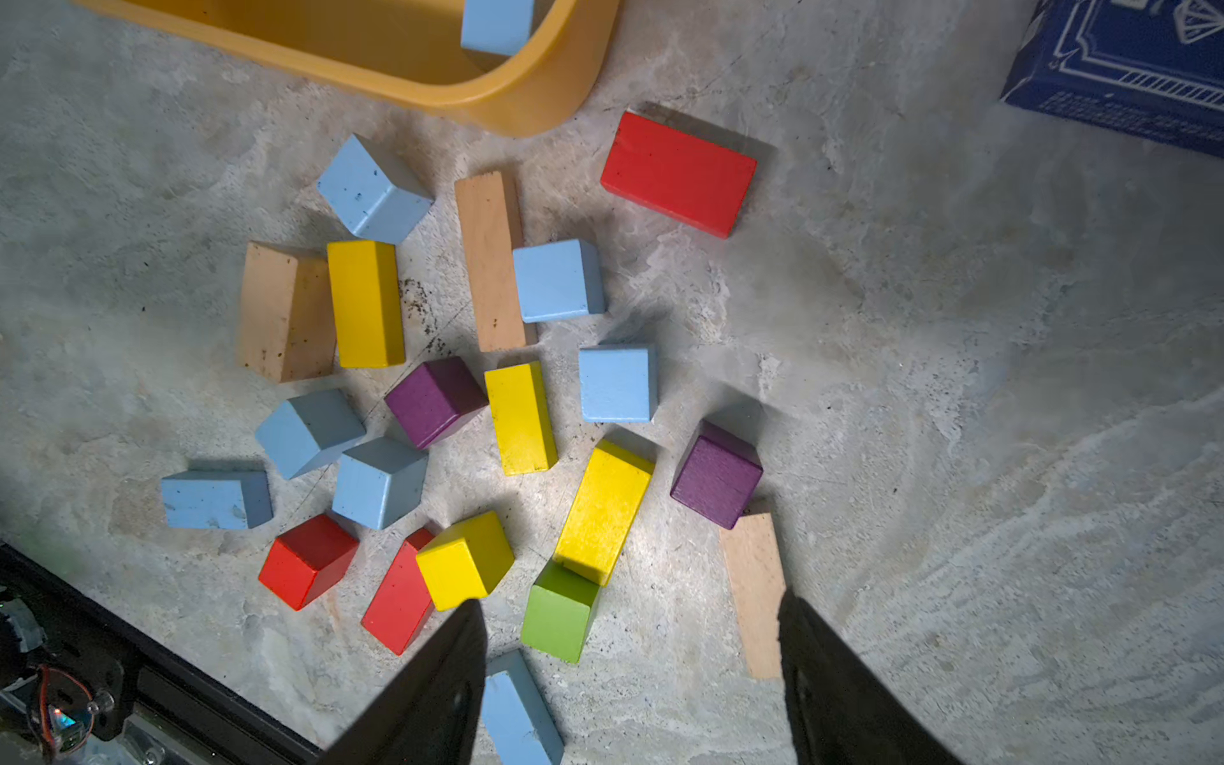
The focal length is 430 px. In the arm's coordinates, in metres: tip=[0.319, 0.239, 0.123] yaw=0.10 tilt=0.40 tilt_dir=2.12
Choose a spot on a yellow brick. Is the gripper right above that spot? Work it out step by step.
Yellow brick: at (363, 272)
Spot straight below the gripper: (668, 462)
Error right in the picture ≈ -0.150 m
Error up in the picture ≈ 0.085 m
Picture right, in the arm's axes = (cos(yaw), sin(yaw)) = (cos(0.10), sin(0.10)) = (0.995, 0.100)
Picture up, in the arm's axes = (-sin(yaw), cos(yaw)) = (-0.100, 0.995)
Move = error right * picture right + error up * picture up = -0.150 * (0.995, 0.100) + 0.085 * (-0.100, 0.995) = (-0.158, 0.070) m
New position = tip + move = (0.319, 0.239) + (-0.158, 0.070) = (0.161, 0.309) m
Distance to move = sqrt((-0.158)^2 + 0.070^2) = 0.173 m
Lined up (within 0.02 m)? 0.173 >= 0.02, so no
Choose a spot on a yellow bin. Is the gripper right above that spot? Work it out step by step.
Yellow bin: at (384, 49)
Spot straight below the gripper: (668, 462)
Error right in the picture ≈ -0.139 m
Error up in the picture ≈ 0.184 m
Picture right, in the arm's axes = (cos(yaw), sin(yaw)) = (cos(0.10), sin(0.10)) = (0.995, 0.100)
Picture up, in the arm's axes = (-sin(yaw), cos(yaw)) = (-0.100, 0.995)
Move = error right * picture right + error up * picture up = -0.139 * (0.995, 0.100) + 0.184 * (-0.100, 0.995) = (-0.157, 0.169) m
New position = tip + move = (0.319, 0.239) + (-0.157, 0.169) = (0.162, 0.408) m
Distance to move = sqrt((-0.157)^2 + 0.169^2) = 0.231 m
Lined up (within 0.02 m)? 0.231 >= 0.02, so no
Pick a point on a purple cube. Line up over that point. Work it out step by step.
Purple cube: at (435, 400)
Spot straight below the gripper: (668, 462)
Error right in the picture ≈ -0.105 m
Error up in the picture ≈ 0.030 m
Picture right, in the arm's axes = (cos(yaw), sin(yaw)) = (cos(0.10), sin(0.10)) = (0.995, 0.100)
Picture up, in the arm's axes = (-sin(yaw), cos(yaw)) = (-0.100, 0.995)
Move = error right * picture right + error up * picture up = -0.105 * (0.995, 0.100) + 0.030 * (-0.100, 0.995) = (-0.107, 0.019) m
New position = tip + move = (0.319, 0.239) + (-0.107, 0.019) = (0.212, 0.258) m
Distance to move = sqrt((-0.107)^2 + 0.019^2) = 0.109 m
Lined up before the move (within 0.02 m)? 0.109 >= 0.02, so no
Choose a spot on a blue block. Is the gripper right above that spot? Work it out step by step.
Blue block: at (371, 189)
Spot straight below the gripper: (668, 462)
Error right in the picture ≈ -0.130 m
Error up in the picture ≈ 0.117 m
Picture right, in the arm's axes = (cos(yaw), sin(yaw)) = (cos(0.10), sin(0.10)) = (0.995, 0.100)
Picture up, in the arm's axes = (-sin(yaw), cos(yaw)) = (-0.100, 0.995)
Move = error right * picture right + error up * picture up = -0.130 * (0.995, 0.100) + 0.117 * (-0.100, 0.995) = (-0.141, 0.103) m
New position = tip + move = (0.319, 0.239) + (-0.141, 0.103) = (0.178, 0.342) m
Distance to move = sqrt((-0.141)^2 + 0.103^2) = 0.175 m
Lined up (within 0.02 m)? 0.175 >= 0.02, so no
